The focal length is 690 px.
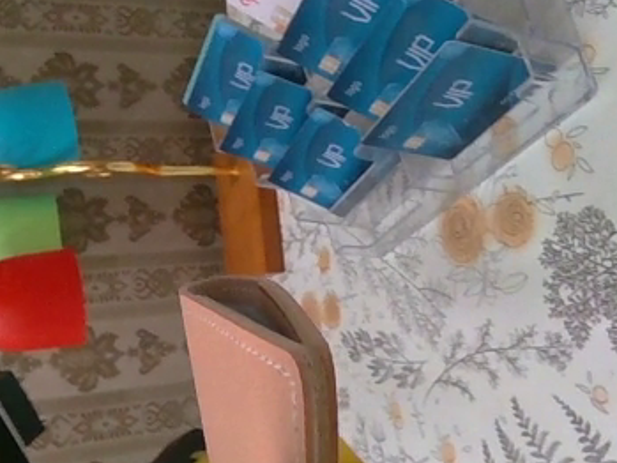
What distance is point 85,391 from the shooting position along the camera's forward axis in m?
0.690

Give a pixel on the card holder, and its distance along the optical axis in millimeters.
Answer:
[262,382], 92 millimeters

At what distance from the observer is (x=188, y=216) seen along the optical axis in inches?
29.76

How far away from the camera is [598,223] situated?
28.3 cm

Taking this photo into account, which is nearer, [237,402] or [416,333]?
[237,402]

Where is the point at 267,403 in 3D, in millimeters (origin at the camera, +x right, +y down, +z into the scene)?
(-5, 23, 92)

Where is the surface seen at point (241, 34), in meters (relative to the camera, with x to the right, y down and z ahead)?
(-0.034, -0.100, 0.358)

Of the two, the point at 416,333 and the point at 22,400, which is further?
the point at 416,333

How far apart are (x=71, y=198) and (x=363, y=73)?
0.469 metres

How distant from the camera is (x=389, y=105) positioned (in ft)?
1.107

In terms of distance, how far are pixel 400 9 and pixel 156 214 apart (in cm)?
50.1

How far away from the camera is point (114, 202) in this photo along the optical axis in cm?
72.5

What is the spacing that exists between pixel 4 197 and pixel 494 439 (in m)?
0.512

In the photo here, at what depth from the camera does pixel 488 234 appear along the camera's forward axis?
1.143 ft

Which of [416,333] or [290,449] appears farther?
[416,333]

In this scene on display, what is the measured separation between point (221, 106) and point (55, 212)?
11.80 inches

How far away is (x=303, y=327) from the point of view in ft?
0.304

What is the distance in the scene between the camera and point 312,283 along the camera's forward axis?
553mm
